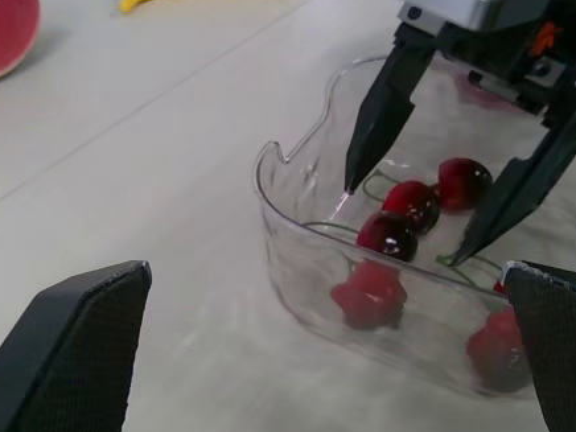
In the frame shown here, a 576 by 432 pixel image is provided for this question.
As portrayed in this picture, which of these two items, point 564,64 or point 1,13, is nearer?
point 564,64

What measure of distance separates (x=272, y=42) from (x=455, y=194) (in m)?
0.254

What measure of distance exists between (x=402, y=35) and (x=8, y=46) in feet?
1.141

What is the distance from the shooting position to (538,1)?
0.523 ft

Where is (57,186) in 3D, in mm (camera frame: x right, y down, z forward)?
(-143, -18, 319)

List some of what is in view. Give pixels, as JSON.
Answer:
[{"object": "clear bowl", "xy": [300, 252]}]

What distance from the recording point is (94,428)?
72 mm

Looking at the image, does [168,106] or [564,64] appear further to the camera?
[168,106]

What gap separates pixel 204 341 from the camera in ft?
0.763

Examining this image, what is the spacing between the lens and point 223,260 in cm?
26.7

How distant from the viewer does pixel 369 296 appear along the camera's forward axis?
0.221 m

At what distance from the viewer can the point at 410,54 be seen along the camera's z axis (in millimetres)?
237

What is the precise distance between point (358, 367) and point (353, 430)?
0.090ft

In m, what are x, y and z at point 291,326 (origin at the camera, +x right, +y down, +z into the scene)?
(0.002, 0.051, 0.237)

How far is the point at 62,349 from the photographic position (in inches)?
2.49

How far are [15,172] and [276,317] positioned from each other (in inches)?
8.21

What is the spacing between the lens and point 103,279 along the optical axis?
0.081 metres

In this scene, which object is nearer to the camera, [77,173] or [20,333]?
[20,333]
